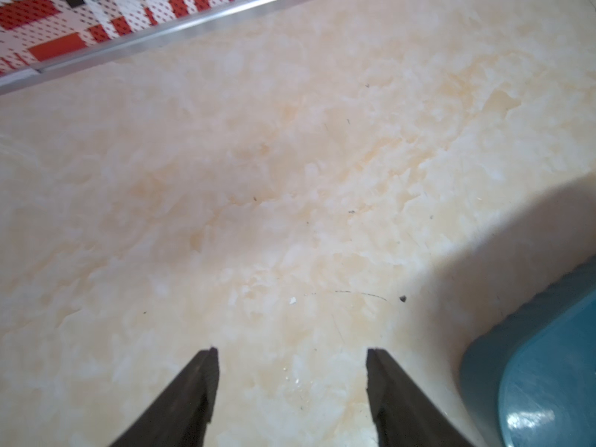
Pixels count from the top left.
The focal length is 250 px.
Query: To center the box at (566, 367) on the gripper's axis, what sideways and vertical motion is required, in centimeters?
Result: right 23.7; down 11.1
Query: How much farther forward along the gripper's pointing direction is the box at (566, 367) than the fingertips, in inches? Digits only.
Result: 2.9
